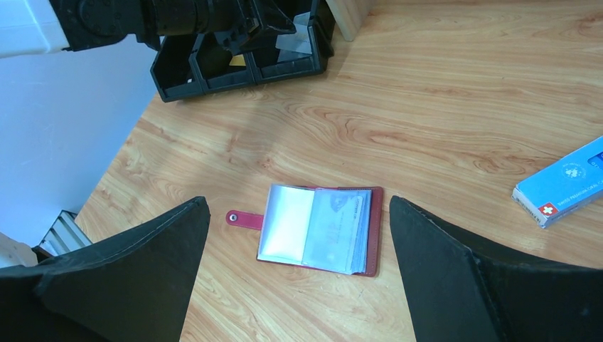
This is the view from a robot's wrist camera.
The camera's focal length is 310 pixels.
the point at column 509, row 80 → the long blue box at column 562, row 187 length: 0.15 m.
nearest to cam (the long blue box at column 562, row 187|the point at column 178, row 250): The point at column 178, row 250.
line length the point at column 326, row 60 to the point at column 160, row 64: 0.35 m.
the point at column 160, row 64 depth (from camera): 0.61 m.
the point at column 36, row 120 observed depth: 0.61 m.
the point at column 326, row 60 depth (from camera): 0.47 m.
